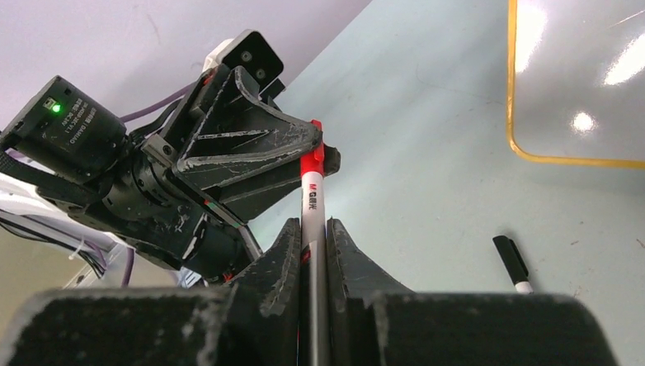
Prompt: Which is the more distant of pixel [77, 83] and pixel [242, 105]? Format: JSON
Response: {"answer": "pixel [77, 83]"}

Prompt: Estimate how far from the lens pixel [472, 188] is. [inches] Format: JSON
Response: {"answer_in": 13.5}

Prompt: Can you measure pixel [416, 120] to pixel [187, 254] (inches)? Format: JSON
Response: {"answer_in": 12.3}

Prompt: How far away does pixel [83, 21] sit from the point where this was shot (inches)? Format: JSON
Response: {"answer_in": 20.8}

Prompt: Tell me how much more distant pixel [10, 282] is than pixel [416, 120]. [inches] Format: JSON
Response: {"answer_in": 11.4}

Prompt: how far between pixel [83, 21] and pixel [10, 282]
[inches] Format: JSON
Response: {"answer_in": 22.6}

